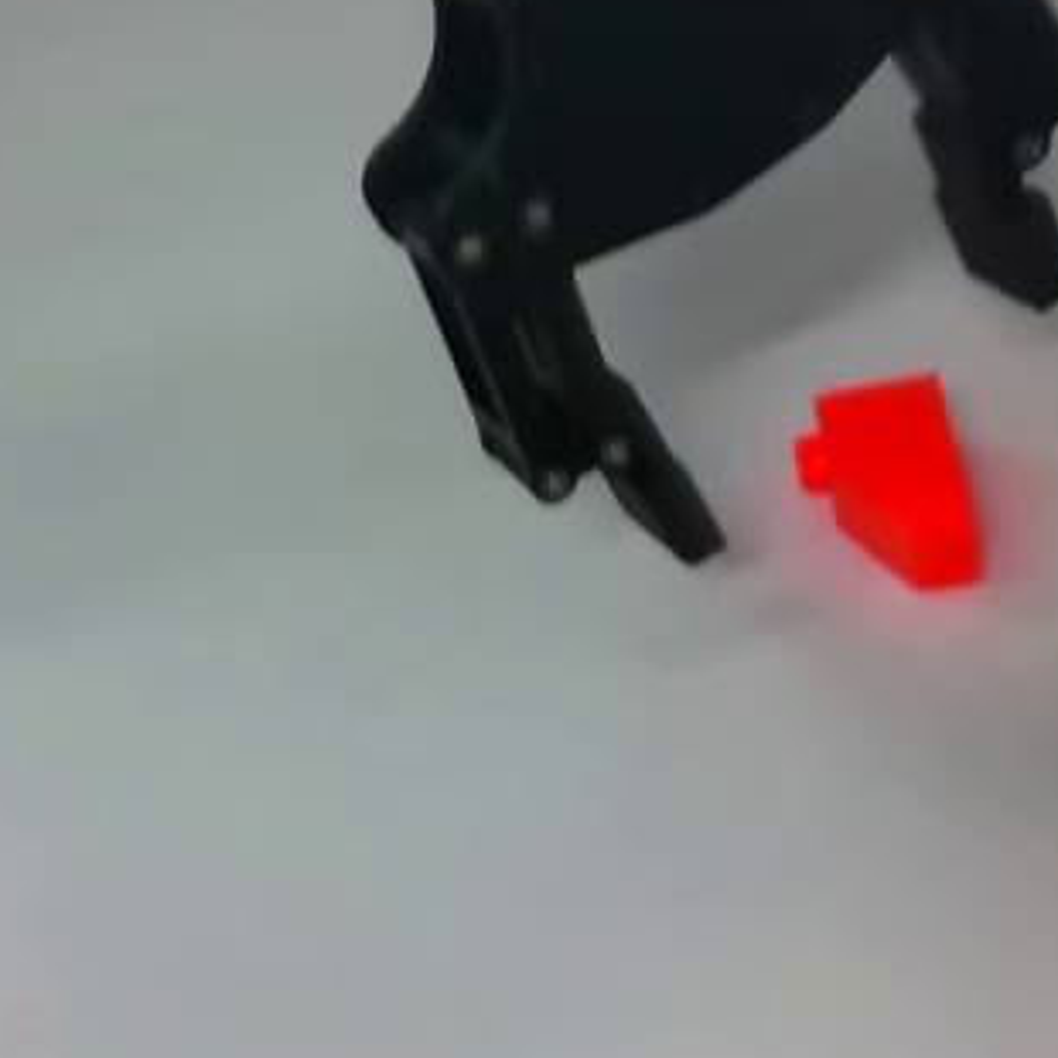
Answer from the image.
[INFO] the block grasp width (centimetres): 2.3
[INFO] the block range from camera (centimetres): 31.0
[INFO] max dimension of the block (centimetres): 3.3
